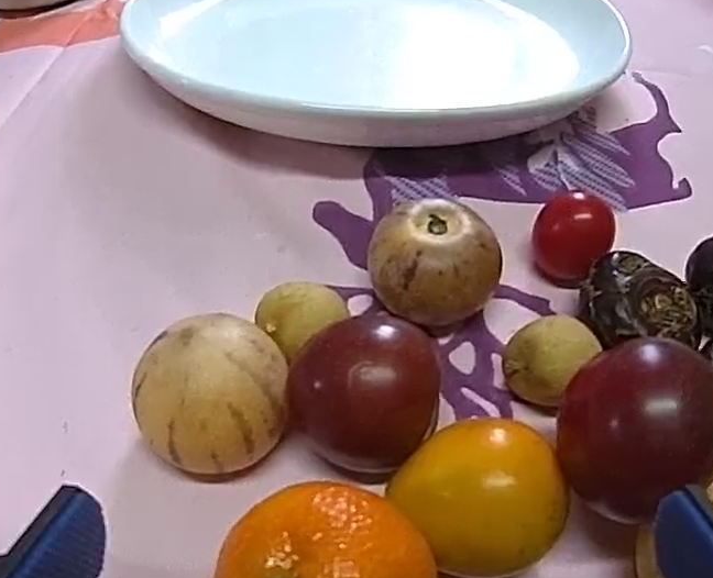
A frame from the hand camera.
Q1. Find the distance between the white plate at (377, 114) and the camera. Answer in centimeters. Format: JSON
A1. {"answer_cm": 23}

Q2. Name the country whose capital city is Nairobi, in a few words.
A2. Kenya, in East Africa

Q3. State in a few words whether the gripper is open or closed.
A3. Open, with its jaws wide apart.

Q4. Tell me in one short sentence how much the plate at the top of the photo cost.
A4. The photo doesn't show what the plate cost, so I can't tell.

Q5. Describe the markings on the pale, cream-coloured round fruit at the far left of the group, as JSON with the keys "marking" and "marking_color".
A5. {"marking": "broken streaks", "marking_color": "brownish purple"}

